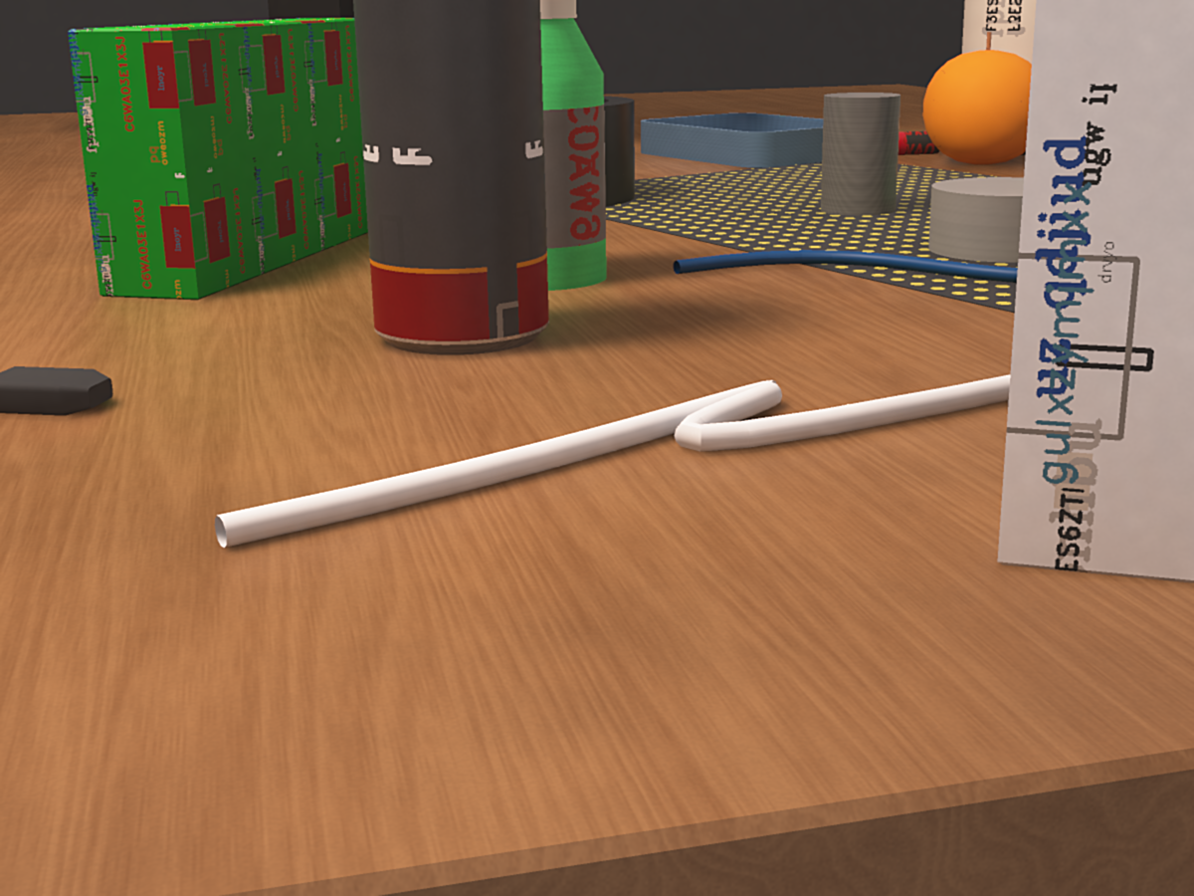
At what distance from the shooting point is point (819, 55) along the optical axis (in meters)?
3.288

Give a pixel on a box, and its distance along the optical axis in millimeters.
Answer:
[217, 149], 515 millimeters

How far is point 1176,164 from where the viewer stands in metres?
0.235

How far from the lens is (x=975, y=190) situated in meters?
0.558

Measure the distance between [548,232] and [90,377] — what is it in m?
0.184

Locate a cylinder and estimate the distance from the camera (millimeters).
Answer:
[860,153], 660 millimeters

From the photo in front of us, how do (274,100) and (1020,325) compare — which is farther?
(274,100)

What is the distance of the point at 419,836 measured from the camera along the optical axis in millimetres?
182

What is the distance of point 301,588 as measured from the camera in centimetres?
25.9

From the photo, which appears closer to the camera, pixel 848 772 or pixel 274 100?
pixel 848 772

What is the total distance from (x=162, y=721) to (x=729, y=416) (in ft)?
0.560

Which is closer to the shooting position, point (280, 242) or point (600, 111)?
point (600, 111)

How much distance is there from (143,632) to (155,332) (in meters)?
0.239

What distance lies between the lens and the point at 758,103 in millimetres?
1354

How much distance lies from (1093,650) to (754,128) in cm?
79.3

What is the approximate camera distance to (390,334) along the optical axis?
1.402ft

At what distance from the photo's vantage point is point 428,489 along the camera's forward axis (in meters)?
0.299

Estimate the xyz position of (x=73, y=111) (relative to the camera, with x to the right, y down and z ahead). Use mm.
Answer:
(-947, -609, 2636)

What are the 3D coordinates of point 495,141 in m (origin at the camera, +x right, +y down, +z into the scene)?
(-0.028, -0.085, 0.407)
